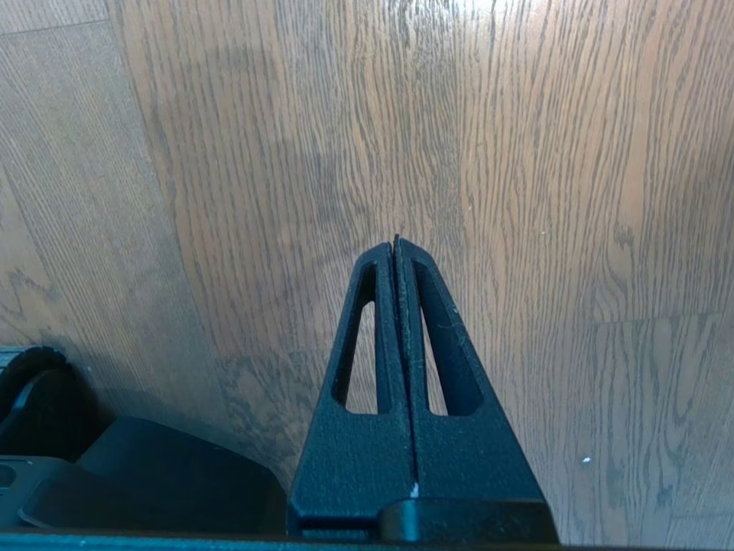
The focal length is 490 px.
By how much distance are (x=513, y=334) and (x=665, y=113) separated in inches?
9.00

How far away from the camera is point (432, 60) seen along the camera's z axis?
372 mm

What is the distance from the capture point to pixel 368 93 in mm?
381

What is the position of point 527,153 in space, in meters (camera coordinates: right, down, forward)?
(0.131, -0.100, 0.407)

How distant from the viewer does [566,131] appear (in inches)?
15.72

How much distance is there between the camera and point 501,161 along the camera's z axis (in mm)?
409

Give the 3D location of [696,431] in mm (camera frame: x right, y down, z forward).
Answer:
(362, 173, 547)

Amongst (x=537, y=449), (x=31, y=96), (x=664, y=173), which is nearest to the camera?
(x=31, y=96)

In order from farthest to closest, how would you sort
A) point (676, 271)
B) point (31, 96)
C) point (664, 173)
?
point (676, 271), point (664, 173), point (31, 96)

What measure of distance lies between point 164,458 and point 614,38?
50.6 cm

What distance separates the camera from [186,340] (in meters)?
0.478

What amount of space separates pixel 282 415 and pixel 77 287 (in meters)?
0.240

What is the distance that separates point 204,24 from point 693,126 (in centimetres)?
39.1

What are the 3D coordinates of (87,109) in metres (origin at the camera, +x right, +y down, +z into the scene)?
(-0.223, -0.132, 0.380)

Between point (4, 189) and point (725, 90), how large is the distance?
59.6 cm

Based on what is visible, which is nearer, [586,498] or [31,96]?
[31,96]

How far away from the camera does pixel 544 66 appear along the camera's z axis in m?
0.377

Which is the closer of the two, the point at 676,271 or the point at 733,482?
the point at 676,271

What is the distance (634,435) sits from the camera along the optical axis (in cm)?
54.7

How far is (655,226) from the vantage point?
1.435ft

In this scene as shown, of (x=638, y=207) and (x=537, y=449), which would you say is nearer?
(x=638, y=207)

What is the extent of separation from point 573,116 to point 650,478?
17.33 inches

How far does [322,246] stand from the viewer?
0.436 m
